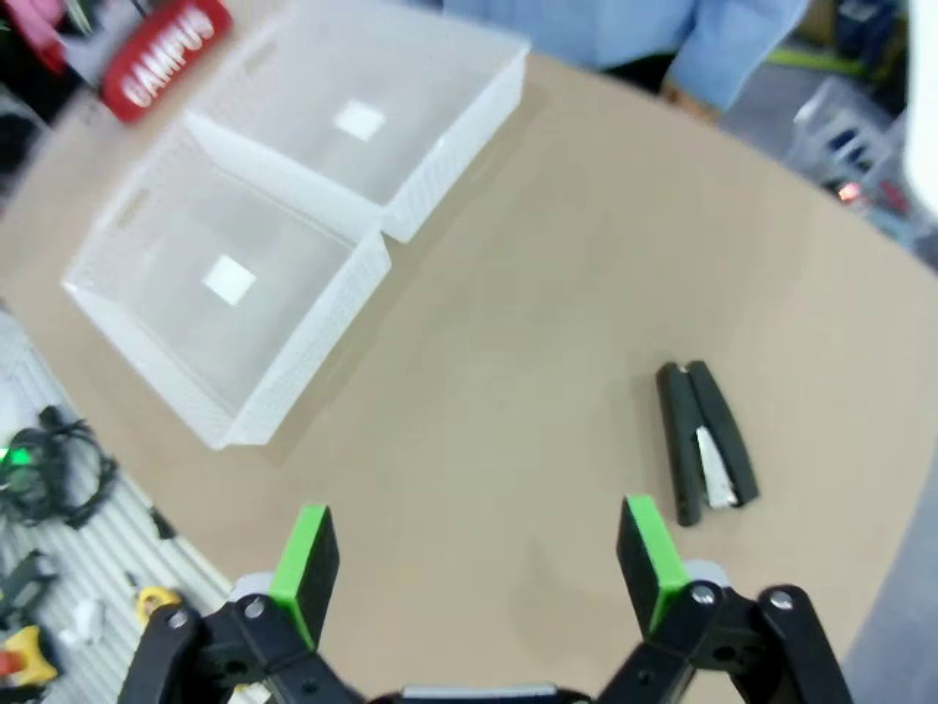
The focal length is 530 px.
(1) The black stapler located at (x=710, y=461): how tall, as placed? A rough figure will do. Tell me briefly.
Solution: I'd say 3 cm.
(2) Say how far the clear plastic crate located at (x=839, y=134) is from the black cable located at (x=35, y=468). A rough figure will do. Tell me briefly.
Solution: About 222 cm apart.
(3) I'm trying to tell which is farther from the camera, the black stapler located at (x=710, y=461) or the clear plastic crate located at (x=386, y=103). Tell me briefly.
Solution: The clear plastic crate is more distant.
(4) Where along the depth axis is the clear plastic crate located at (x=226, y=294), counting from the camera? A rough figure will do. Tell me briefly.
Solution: Maybe 47 cm.
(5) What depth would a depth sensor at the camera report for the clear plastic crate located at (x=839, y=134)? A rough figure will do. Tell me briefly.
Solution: I'd say 135 cm.
